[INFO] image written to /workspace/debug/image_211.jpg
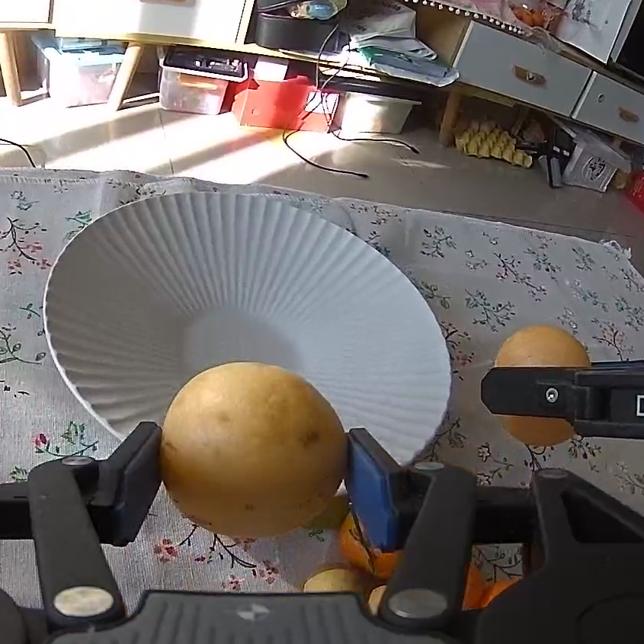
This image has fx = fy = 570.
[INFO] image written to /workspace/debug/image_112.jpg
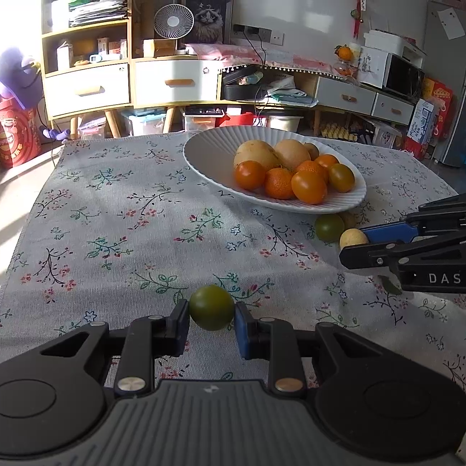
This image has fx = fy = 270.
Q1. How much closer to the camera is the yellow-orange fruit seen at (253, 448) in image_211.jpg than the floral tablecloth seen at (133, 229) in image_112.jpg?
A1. 7.3 cm

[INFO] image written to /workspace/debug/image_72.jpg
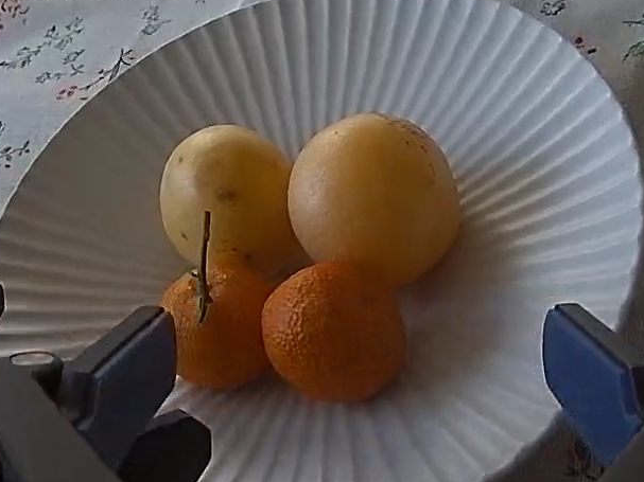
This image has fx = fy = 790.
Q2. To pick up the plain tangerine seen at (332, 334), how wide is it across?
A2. 2.8 cm

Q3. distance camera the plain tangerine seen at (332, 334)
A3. 14.6 cm

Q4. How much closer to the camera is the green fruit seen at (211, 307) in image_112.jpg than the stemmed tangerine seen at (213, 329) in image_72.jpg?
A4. 4.2 cm

